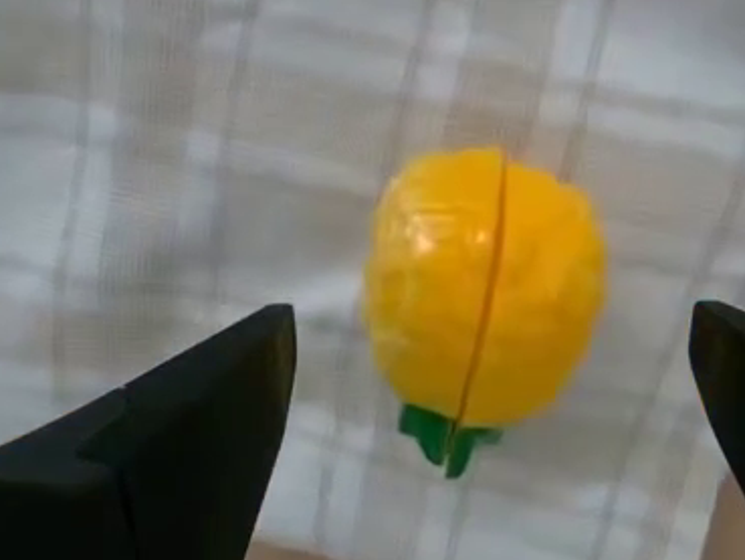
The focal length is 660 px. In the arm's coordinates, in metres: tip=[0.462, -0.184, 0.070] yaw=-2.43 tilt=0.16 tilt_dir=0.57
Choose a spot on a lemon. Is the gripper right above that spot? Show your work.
Lemon: pixel (487, 263)
Spot straight below the gripper: (503, 321)
Offset right in the image ≈ -0.003 m
Offset up in the image ≈ 0.009 m
Image right, in the arm's axes = (cos(yaw), sin(yaw)) = (cos(-2.43), sin(-2.43)) = (-0.757, -0.653)
Image up, in the arm's axes = (-sin(yaw), cos(yaw)) = (0.653, -0.757)
Move = offset right · image right + offset up · image up = -0.003 · (-0.757, -0.653) + 0.009 · (0.653, -0.757) = (0.008, -0.005) m
Goal = tip + move = (0.462, -0.184) + (0.008, -0.005) = (0.470, -0.189) m
Length of the move = √(0.008² + (-0.005)²) = 0.009 m
Lined up (within 0.02 m)? 0.009 < 0.02, so yes
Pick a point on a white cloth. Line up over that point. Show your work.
White cloth: pixel (164, 41)
Spot straight below the gripper: (503, 321)
Offset right in the image ≈ -0.080 m
Offset up in the image ≈ 0.042 m
Image right, in the arm's axes = (cos(yaw), sin(yaw)) = (cos(-2.43), sin(-2.43)) = (-0.757, -0.653)
Image up, in the arm's axes = (-sin(yaw), cos(yaw)) = (0.653, -0.757)
Move = offset right · image right + offset up · image up = -0.080 · (-0.757, -0.653) + 0.042 · (0.653, -0.757) = (0.088, 0.020) m
Goal = tip + move = (0.462, -0.184) + (0.088, 0.020) = (0.550, -0.164) m
Length of the move = √(0.088² + 0.020²) = 0.090 m
Lined up before the move (within 0.02 m)? 0.090 ≥ 0.02, so no
